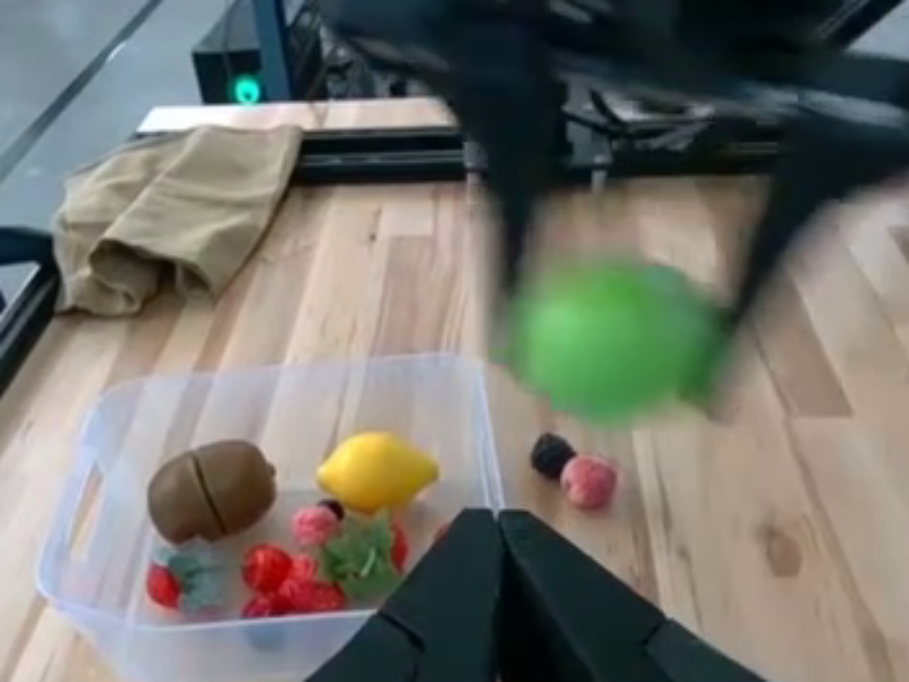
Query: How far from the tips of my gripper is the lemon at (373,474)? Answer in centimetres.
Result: 32cm.
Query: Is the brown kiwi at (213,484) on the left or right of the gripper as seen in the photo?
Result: Left.
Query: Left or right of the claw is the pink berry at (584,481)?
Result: Right.
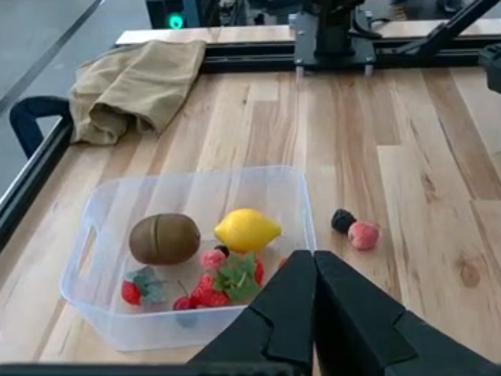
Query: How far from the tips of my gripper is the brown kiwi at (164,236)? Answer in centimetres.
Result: 34cm.
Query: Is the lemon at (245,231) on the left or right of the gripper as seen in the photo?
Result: Left.
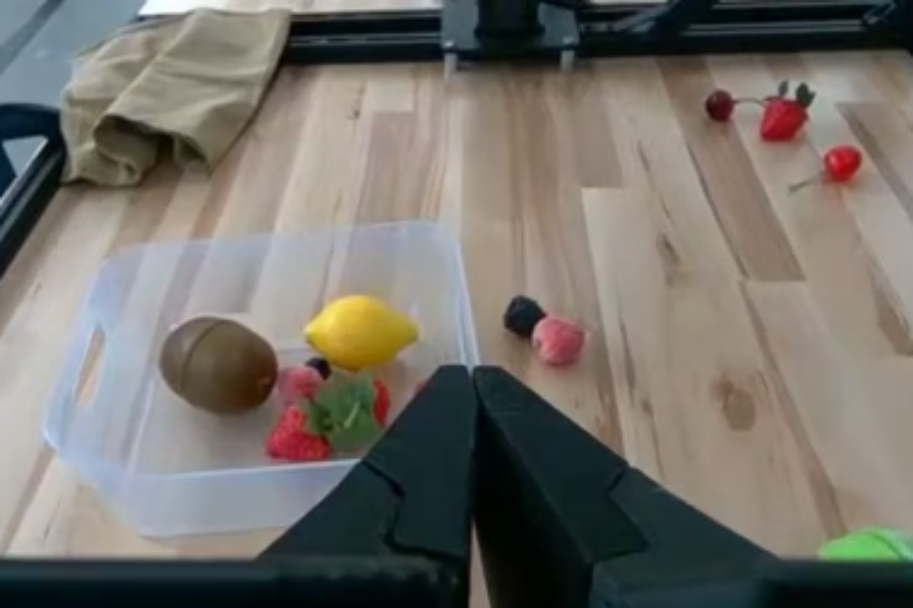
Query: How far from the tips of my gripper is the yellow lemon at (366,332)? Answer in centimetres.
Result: 32cm.
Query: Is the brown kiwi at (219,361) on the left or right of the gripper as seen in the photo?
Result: Left.
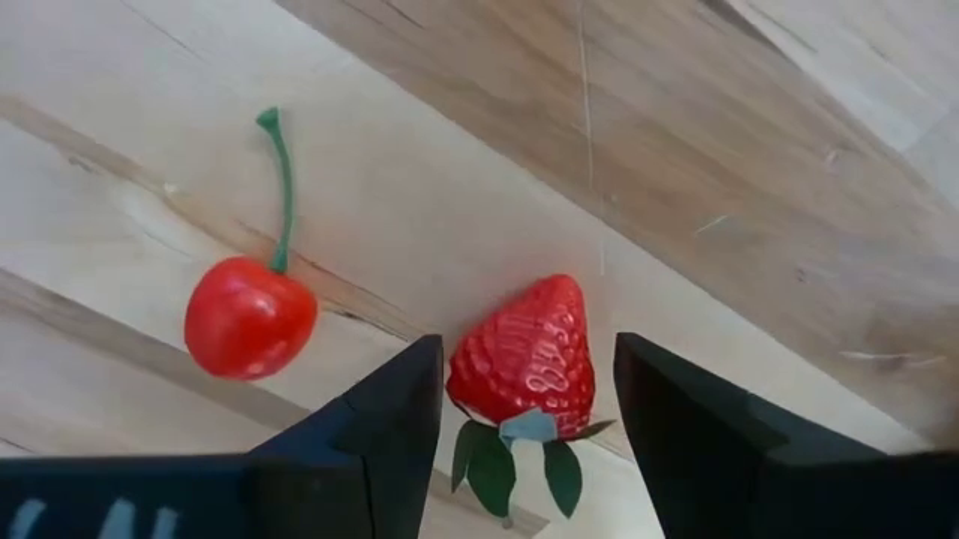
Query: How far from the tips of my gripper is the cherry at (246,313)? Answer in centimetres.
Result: 6cm.
